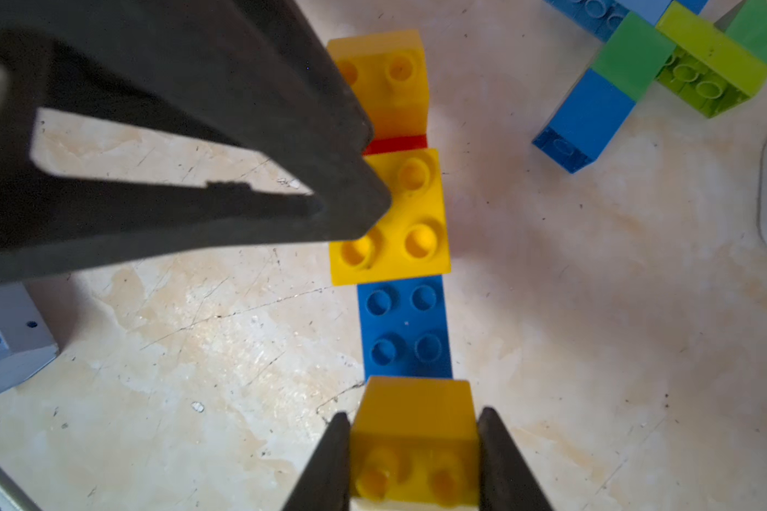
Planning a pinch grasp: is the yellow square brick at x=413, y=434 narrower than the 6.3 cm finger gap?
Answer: Yep
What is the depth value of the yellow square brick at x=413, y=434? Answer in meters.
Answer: Approximately 0.087 m
